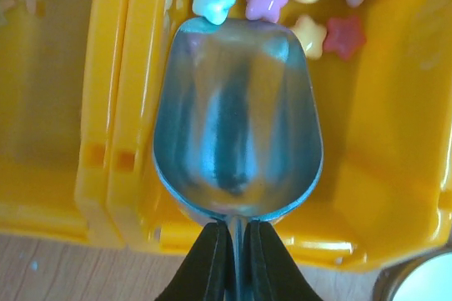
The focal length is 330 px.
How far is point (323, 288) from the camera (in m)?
0.20
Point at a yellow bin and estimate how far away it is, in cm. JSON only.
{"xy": [394, 106], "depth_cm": 15.0}
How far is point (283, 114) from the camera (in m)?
0.12
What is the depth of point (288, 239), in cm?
14.6
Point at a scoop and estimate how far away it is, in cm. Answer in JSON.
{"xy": [238, 142], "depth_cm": 12.0}
